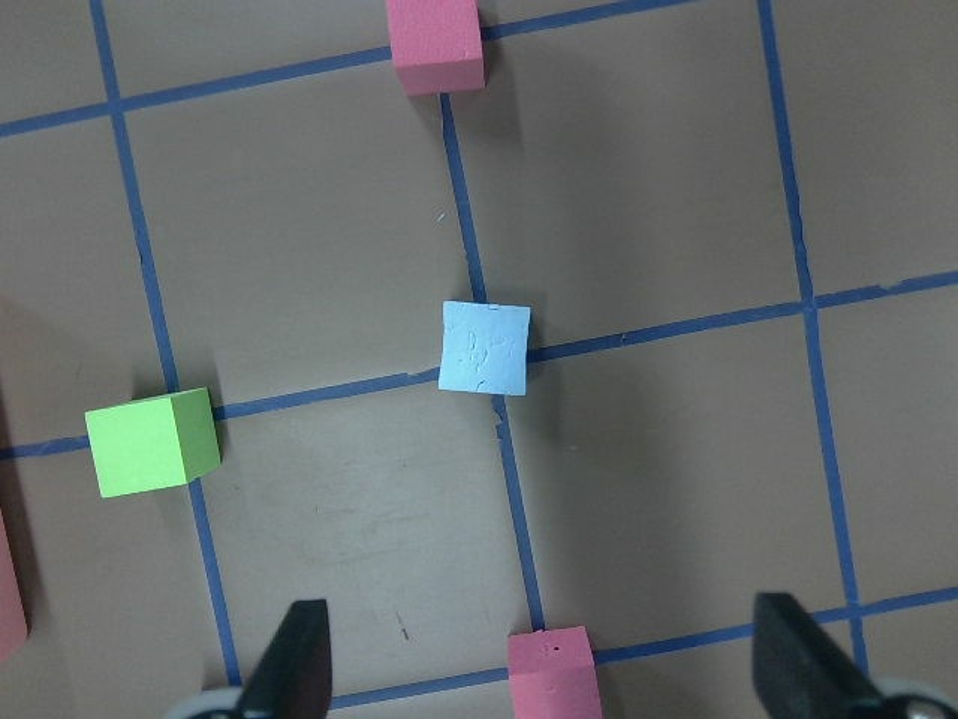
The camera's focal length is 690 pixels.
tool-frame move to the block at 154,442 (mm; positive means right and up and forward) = (-237, -32, 307)
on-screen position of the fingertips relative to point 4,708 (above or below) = above
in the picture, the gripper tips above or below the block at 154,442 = below
